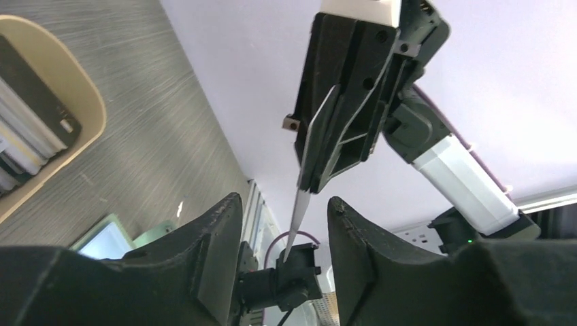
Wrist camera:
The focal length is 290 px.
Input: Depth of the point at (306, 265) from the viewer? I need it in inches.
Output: 18.4 inches.
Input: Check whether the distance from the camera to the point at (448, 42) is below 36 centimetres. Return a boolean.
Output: False
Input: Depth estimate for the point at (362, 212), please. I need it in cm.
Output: 80.2 centimetres.
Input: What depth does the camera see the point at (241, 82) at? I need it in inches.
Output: 24.9 inches.
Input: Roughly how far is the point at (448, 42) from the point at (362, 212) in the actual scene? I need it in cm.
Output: 45.0 centimetres.
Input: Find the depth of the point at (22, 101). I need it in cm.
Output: 20.5 centimetres.
